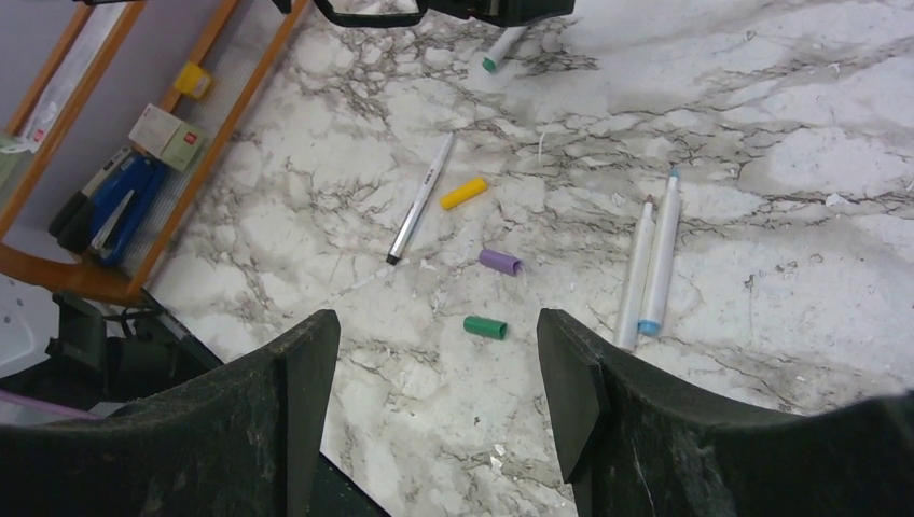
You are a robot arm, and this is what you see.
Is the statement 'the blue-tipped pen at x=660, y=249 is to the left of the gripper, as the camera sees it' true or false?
false
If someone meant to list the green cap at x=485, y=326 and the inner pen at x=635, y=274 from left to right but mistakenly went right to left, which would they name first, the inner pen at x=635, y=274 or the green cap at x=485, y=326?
the inner pen
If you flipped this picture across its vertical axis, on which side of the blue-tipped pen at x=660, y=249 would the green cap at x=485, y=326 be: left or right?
right
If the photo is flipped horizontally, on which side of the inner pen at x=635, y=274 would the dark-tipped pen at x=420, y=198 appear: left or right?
right
